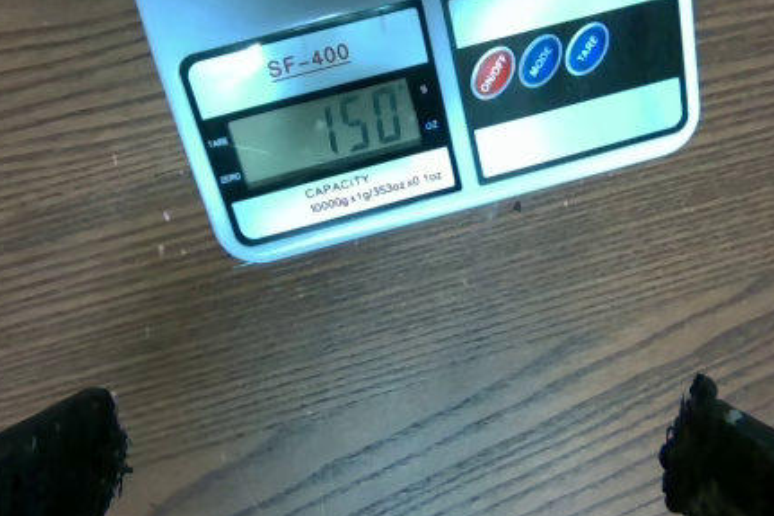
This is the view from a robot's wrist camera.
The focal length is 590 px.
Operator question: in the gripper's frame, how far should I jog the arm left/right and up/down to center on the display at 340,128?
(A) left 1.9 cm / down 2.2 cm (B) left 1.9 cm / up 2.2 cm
B
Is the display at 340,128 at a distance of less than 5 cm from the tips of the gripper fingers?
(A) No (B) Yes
A
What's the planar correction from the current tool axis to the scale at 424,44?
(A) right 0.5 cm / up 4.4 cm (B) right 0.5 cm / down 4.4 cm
A
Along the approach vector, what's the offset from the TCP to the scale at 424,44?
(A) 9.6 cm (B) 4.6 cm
A
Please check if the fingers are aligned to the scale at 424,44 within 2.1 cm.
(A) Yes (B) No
B
